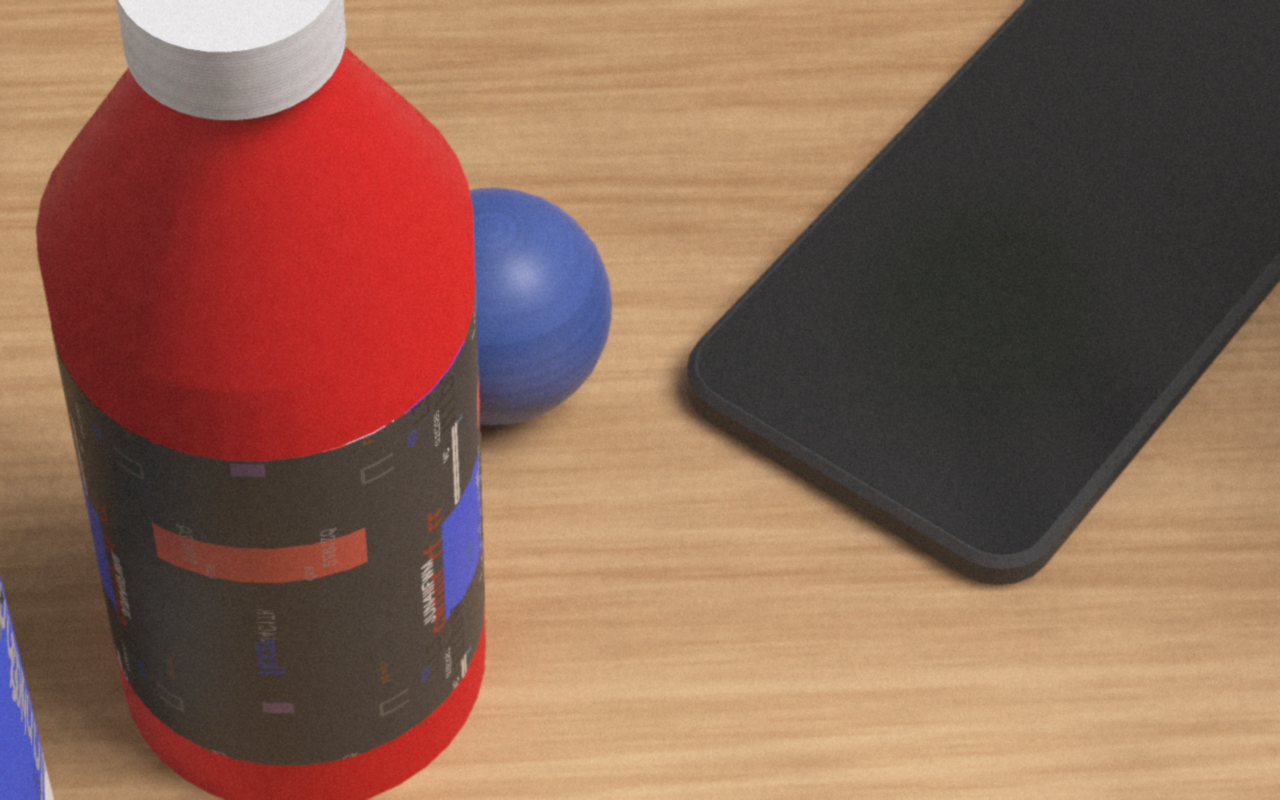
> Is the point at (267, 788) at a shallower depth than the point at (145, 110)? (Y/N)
N
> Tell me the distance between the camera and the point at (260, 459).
The point at (260, 459) sits about 45.4cm away.
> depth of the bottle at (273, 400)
Estimated at 44.3cm.
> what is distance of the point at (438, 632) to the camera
I'd say 51.1cm.
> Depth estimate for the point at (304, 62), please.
The point at (304, 62) sits about 41.9cm away.
